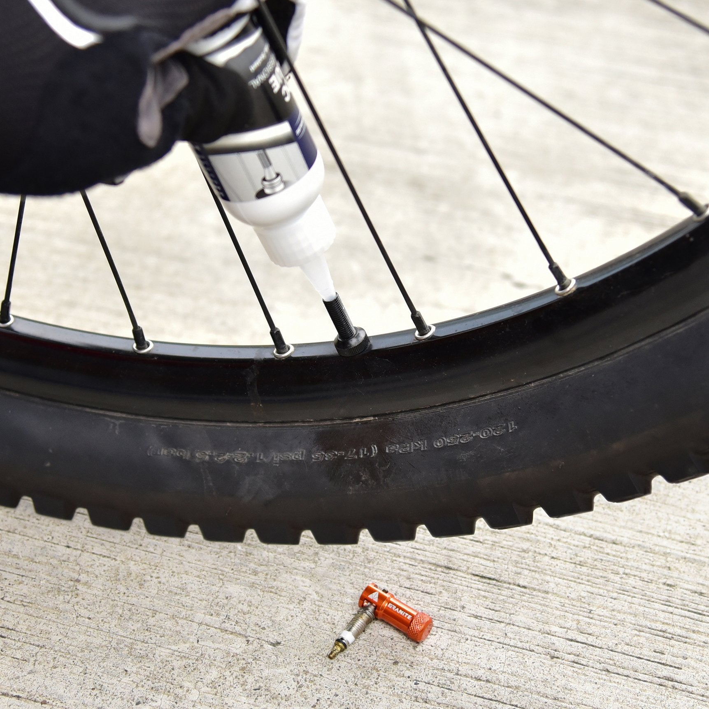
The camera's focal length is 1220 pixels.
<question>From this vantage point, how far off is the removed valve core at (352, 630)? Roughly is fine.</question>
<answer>53cm</answer>
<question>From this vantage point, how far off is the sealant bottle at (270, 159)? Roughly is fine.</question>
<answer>42cm</answer>
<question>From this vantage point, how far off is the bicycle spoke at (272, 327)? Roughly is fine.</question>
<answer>52cm</answer>
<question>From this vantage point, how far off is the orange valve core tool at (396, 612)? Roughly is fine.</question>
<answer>53cm</answer>
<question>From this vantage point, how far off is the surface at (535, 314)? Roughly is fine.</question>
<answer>49cm</answer>
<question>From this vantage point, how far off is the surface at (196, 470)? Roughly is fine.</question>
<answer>52cm</answer>
